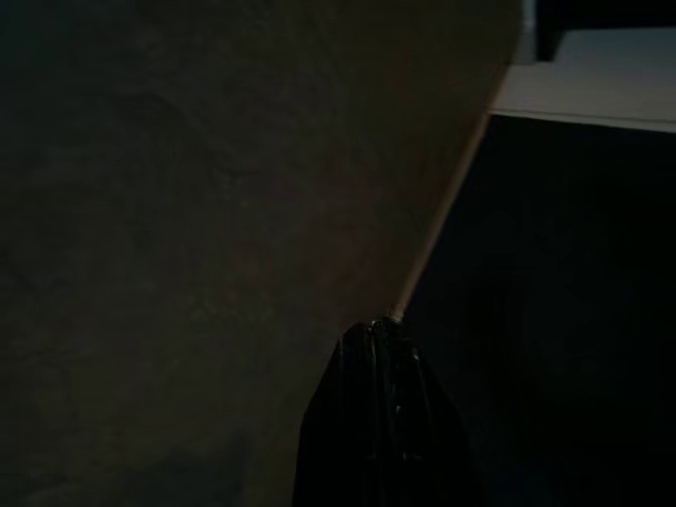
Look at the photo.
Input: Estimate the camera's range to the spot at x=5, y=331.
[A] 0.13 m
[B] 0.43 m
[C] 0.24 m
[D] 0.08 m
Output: C
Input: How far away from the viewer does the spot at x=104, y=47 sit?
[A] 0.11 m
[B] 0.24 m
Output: B
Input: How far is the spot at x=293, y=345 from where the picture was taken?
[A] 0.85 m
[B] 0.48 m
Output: B
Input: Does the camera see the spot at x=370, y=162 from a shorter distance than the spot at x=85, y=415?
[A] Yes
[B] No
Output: B
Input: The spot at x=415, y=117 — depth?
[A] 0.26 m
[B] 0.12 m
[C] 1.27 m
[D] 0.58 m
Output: D
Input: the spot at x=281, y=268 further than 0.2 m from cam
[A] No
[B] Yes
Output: B
